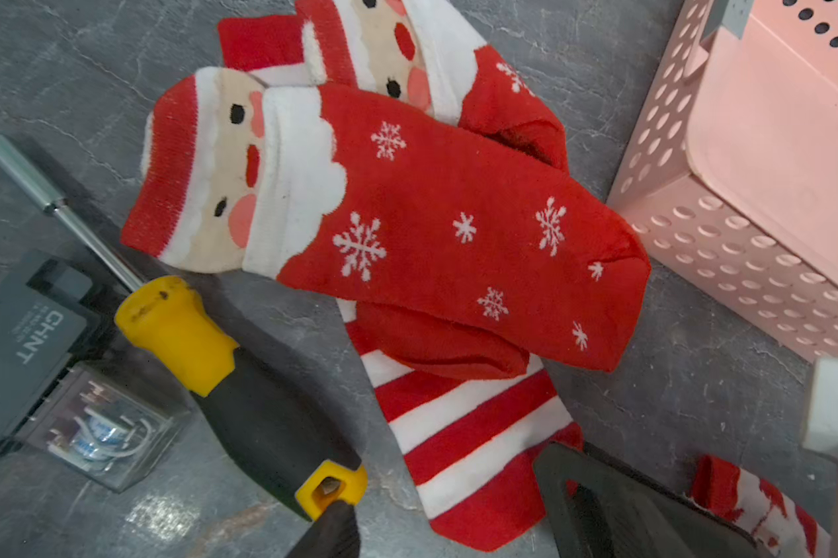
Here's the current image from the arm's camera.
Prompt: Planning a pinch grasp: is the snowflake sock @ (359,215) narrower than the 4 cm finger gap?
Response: no

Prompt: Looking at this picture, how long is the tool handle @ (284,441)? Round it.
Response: Tip to tip, the tool handle @ (284,441) measures about 10 cm.

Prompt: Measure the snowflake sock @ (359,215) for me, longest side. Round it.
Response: Lengthwise, the snowflake sock @ (359,215) comes in at around 22 cm.

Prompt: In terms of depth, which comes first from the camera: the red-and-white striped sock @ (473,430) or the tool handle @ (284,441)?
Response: Checking the red-and-white striped sock @ (473,430) against the tool handle @ (284,441), the one with less depth is the tool handle.

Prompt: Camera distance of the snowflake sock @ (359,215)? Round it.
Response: The camera's distance to the snowflake sock @ (359,215) comes out to 18 cm.

